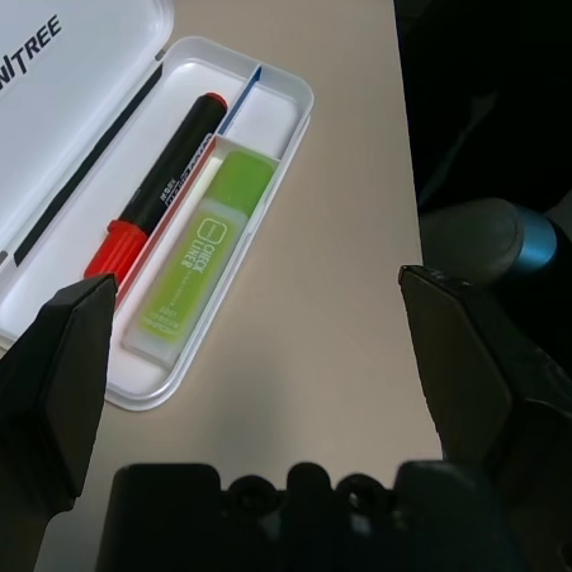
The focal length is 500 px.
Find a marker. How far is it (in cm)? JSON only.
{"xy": [128, 232], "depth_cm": 22.1}
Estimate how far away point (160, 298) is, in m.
0.217
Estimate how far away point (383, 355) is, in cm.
22.5
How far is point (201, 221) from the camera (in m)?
0.239
